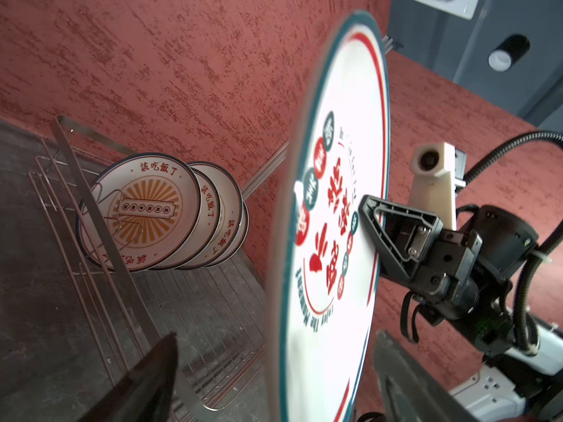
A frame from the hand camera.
Q1. What is the Euclidean distance between point <442, 376> and point <174, 311> in centimeters? Roughly is fine. Tell me briefly.
A1. The distance separating point <442, 376> and point <174, 311> is roughly 73 cm.

Q2. How far into the scene is point <219, 356>, counting from the camera in centimeters? Roughly is fine. Tell me briefly.
A2. The estimated depth of point <219, 356> from the camera is 41 cm.

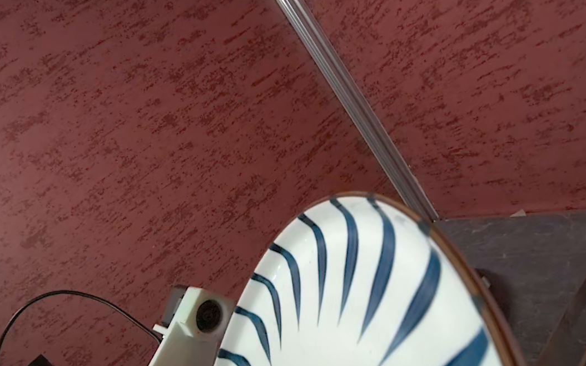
Q3. What is the Euclidean distance between point <61, 138> and point <11, 25> in centimeters? Roughly is fine. Tell me briefly.
A3. The distance separating point <61, 138> and point <11, 25> is roughly 17 cm.

Q4. How far into the scene is point <319, 192>, counting from the camera in centimeters? Roughly is fine. Tell me briefly.
A4. The estimated depth of point <319, 192> from the camera is 78 cm.

